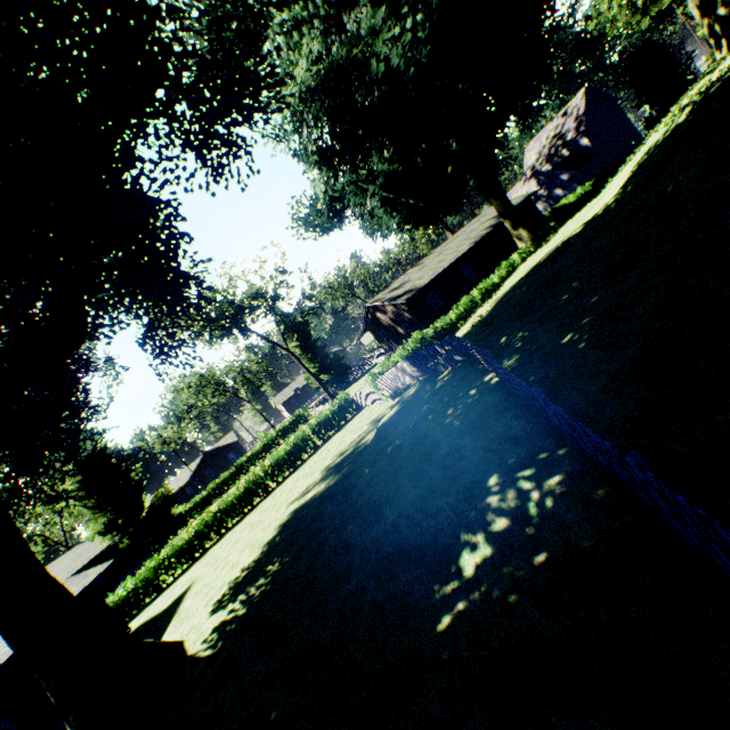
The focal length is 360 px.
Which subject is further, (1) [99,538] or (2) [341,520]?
(1) [99,538]

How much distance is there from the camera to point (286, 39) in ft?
54.7

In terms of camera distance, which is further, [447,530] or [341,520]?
[341,520]

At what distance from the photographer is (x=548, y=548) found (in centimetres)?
564

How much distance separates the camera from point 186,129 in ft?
44.4

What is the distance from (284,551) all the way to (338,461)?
21.5 feet

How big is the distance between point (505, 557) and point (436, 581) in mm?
1557

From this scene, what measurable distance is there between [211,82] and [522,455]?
1366 centimetres

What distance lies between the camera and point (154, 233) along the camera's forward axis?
15734 millimetres

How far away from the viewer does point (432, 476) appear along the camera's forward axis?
9.43 metres

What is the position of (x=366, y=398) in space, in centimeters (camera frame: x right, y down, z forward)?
(12, 246, 2664)

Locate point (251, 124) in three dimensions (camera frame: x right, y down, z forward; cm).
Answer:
(-389, -822, 1250)

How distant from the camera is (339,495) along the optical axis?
1488 centimetres

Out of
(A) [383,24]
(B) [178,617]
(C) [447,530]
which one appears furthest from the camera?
(A) [383,24]

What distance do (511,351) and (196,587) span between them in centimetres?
1860

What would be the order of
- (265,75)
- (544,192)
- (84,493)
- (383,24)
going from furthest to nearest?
1. (544,192)
2. (84,493)
3. (383,24)
4. (265,75)

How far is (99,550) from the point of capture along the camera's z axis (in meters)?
33.6

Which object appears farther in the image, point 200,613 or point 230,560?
point 230,560

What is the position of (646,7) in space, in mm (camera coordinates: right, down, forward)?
(49348, -62761, 64062)

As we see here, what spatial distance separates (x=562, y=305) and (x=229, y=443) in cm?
7162

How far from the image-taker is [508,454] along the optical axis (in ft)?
25.2

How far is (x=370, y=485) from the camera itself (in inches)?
485

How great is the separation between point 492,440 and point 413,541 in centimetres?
292
